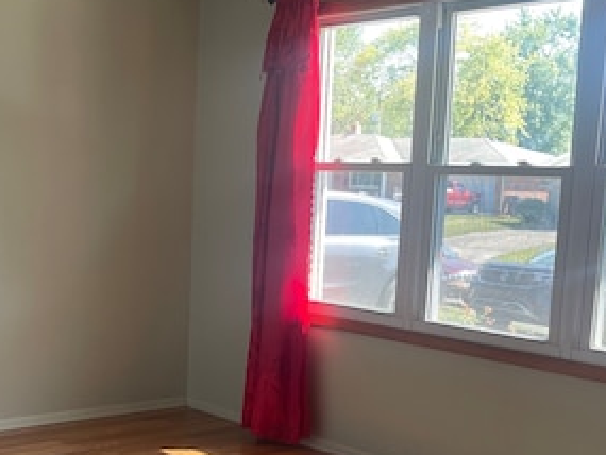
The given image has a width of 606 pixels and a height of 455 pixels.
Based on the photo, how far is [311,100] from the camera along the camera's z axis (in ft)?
15.3

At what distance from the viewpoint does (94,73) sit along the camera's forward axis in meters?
5.05

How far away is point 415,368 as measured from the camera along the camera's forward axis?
169 inches

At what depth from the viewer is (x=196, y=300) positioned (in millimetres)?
5473

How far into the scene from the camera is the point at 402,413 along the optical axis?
14.3ft

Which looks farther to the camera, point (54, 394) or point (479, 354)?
point (54, 394)

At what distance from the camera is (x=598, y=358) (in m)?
3.64

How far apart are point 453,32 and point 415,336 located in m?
1.33

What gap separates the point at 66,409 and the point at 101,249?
877 mm

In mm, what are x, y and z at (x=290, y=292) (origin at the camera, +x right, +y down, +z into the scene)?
(-65, 322, 4710)

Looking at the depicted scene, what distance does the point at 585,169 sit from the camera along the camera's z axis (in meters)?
3.71

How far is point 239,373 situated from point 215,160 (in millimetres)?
1186

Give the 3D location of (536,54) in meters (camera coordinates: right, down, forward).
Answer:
(0.93, -0.68, 3.94)

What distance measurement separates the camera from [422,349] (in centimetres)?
427

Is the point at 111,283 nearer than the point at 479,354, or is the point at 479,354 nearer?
the point at 479,354

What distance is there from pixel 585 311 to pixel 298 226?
5.02 feet

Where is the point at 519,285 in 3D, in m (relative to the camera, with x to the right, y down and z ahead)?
(0.88, 0.24, 3.95)

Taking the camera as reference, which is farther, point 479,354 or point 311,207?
point 311,207

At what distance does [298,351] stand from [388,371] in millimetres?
497

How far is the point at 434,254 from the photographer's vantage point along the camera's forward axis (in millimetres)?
4274

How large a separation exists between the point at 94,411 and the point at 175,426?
1.55ft
